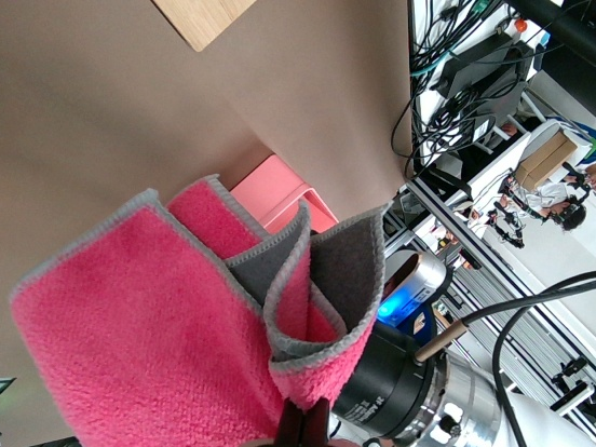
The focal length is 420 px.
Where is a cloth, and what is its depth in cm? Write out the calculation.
Position in the image: (171, 328)
Edge pixels: (57, 403), (383, 212)
Size in pixels = √((383 - 57)² + (403 - 212)²) = 378 px
Real size ≈ 16.0 cm
Distance = focal length · real size / size in pixels = 420 · 16.0 / 378 = 17.8 cm
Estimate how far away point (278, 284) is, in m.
0.17
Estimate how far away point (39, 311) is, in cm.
18.2
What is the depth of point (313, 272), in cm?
19.3
